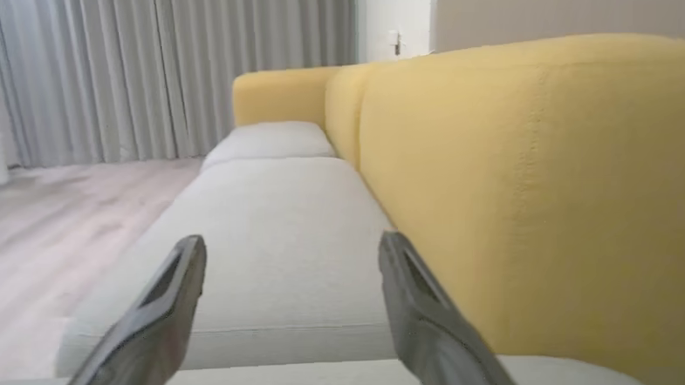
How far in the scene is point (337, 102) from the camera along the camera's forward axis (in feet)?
6.864

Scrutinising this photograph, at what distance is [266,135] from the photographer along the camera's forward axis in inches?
84.52

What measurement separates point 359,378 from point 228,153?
152.7 centimetres

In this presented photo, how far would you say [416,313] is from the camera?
84 millimetres

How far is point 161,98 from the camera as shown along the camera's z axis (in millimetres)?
3463

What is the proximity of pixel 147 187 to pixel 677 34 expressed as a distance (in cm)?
258.6

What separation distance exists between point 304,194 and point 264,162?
43.1 centimetres

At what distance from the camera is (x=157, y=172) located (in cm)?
304.8

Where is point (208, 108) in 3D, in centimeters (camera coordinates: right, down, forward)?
(-113.2, -71.2, 353.7)

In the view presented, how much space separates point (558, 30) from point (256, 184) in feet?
2.498

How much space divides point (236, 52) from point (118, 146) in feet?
4.226

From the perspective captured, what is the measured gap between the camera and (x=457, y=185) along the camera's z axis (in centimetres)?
63.3

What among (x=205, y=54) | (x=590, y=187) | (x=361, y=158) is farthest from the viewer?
(x=205, y=54)

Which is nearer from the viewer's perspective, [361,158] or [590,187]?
[590,187]

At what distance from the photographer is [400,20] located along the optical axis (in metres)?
2.167

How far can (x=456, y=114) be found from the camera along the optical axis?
2.138 ft

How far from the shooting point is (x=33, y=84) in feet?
10.748

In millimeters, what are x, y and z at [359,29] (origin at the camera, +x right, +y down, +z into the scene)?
(118, -1266, 3426)

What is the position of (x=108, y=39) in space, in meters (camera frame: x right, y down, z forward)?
(-1.882, -1.244, 3.294)

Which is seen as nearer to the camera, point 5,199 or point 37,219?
point 37,219

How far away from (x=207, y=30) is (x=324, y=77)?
1322mm

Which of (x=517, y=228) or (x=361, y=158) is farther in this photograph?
(x=361, y=158)

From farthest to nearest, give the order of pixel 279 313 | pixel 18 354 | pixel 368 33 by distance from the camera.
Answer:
pixel 368 33 → pixel 18 354 → pixel 279 313
